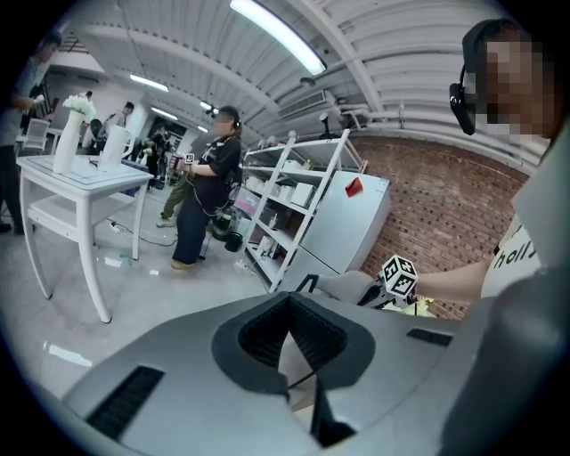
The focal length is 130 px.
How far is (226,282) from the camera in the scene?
128.7 cm

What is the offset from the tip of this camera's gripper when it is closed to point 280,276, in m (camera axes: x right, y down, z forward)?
(-0.074, 0.504, 1.299)

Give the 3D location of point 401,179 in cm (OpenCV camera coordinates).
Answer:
(137.4, -55.4, 129.3)

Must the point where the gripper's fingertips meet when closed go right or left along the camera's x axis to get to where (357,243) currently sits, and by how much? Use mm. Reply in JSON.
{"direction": "right", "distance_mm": 540}

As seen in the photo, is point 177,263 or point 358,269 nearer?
point 177,263

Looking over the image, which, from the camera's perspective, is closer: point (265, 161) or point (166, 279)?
point (166, 279)

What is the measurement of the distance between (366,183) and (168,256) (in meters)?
2.04

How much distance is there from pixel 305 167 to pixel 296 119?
1.41 m

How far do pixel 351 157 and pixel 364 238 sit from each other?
1050 mm

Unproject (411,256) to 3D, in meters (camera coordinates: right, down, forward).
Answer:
(1.278, 0.327, 1.084)

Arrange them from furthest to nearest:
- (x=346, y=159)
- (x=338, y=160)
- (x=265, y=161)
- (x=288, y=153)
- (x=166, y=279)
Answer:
1. (x=265, y=161)
2. (x=288, y=153)
3. (x=346, y=159)
4. (x=338, y=160)
5. (x=166, y=279)

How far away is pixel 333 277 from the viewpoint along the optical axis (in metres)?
0.97

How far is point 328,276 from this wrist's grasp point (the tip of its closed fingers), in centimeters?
98.6

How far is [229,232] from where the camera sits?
2115mm

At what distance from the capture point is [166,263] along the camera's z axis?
3.429ft

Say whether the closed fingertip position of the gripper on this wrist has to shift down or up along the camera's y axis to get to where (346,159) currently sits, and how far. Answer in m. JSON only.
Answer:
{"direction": "up", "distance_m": 0.896}

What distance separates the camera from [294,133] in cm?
204.7

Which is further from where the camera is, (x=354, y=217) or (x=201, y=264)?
(x=201, y=264)

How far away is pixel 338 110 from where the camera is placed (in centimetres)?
155.2

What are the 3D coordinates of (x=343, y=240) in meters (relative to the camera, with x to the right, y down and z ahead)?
(0.465, 0.129, 1.062)

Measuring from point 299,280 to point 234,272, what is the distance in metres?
0.80

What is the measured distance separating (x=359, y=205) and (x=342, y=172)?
39.3 centimetres

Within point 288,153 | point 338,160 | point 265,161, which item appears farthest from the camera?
point 265,161

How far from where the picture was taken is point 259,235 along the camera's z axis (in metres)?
2.21

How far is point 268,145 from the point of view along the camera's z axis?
2722mm

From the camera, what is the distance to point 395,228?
1259 millimetres

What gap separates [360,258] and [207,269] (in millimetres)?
1585
